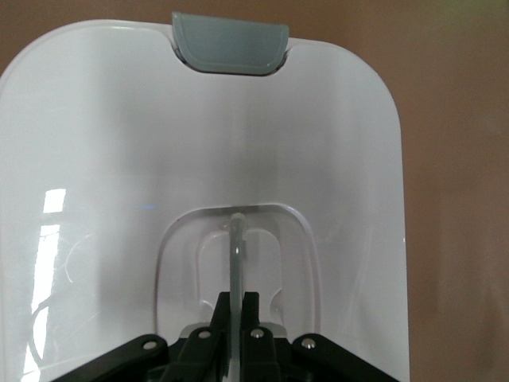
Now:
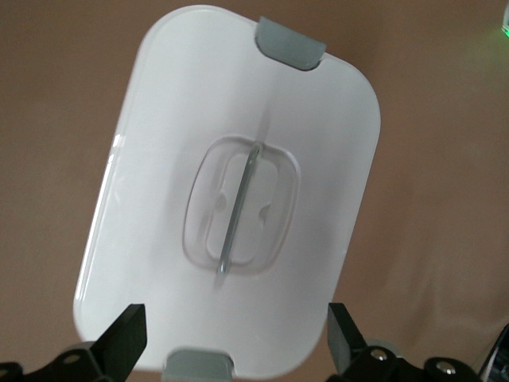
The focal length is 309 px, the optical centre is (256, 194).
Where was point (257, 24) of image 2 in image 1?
[171, 27]
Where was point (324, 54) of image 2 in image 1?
[289, 41]
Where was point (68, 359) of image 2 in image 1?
on the gripper
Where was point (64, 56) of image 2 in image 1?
out of view
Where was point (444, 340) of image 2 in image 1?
out of view
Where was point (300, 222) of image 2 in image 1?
[332, 295]
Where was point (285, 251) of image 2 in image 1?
hidden
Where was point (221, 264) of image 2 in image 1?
out of view
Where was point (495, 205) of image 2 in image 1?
out of view
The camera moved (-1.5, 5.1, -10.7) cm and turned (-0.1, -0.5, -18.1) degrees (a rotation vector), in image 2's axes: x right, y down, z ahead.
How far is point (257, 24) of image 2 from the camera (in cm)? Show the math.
Same point in image 1: (171, 27)
Lens distortion: small
Corrected for the turn = (171, 27) rotated by (0.1, 0.5, 18.1) degrees = (230, 9)
Shift in x = 230 - 257 = -27 px
Pixels from centre = 230 - 256 = -26 px
Depth = (focal length · move right - pixels from centre · move ahead) / shift = (309 · (-1.5) - (-26) · (-10.7)) / (-27) = (-463.5 - 278.2) / (-27) = -741.7 / (-27) = 27.5 cm
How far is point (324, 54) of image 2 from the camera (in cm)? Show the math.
Same point in image 1: (289, 41)
Lens distortion: small
Corrected for the turn = (289, 41) rotated by (0.1, 0.5, 18.1) degrees = (338, 58)
Shift in x = 338 - 324 = 14 px
Pixels from centre = 338 - 256 = 82 px
Depth = (focal length · move right - pixels from centre · move ahead) / shift = (309 · (-1.5) - 82 · (-10.7)) / 14 = (-463.5 - (-877.4)) / 14 = 413.9 / 14 = 29.6 cm
